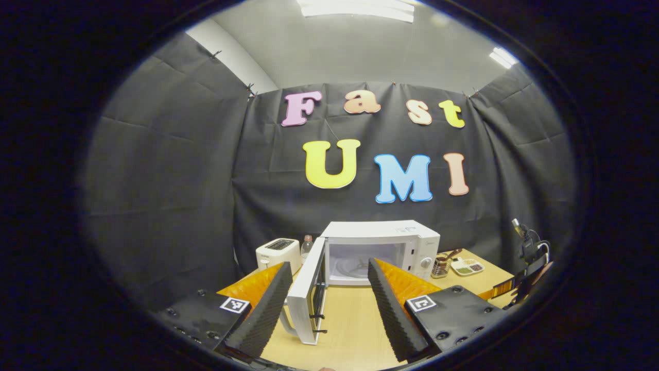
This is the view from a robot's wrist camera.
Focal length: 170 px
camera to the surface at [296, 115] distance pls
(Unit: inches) roughly 42.7in
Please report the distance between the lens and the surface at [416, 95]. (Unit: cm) roughly 97.0cm
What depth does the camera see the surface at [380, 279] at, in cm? roughly 10.2cm
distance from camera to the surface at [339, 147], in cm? roughly 98.8cm
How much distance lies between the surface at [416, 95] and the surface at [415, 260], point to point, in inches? roughly 50.6in
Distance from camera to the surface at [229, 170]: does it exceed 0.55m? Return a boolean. true
